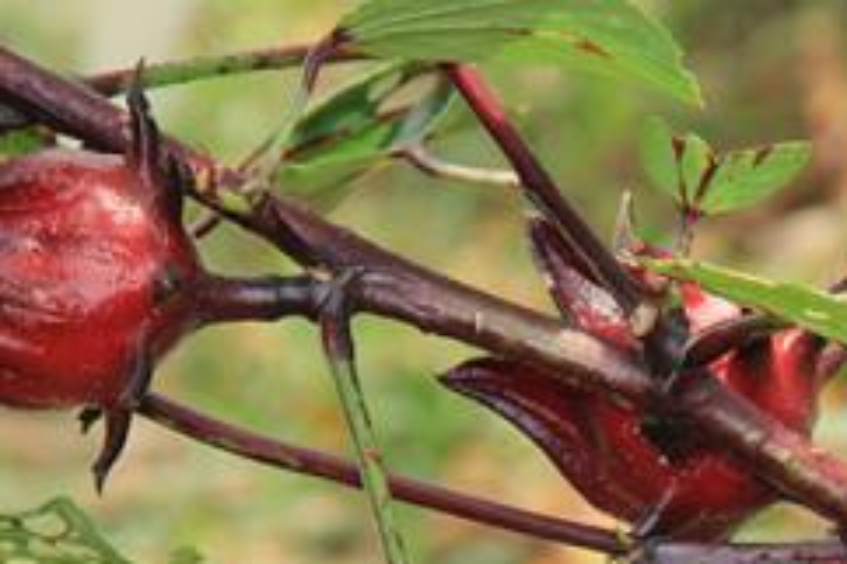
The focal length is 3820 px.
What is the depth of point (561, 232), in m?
0.482
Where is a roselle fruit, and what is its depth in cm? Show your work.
Position in the image: (624, 436)
Endpoints: (446, 383), (810, 432)
Size in pixels = √((810 - 446)² + (432 - 383)²) = 367 px
True size ≈ 4.7 cm
Depth = focal length · true size / size in pixels = 3820 · 4.7 / 367 = 48.9 cm
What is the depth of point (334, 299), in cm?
47.4
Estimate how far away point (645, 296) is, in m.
0.481
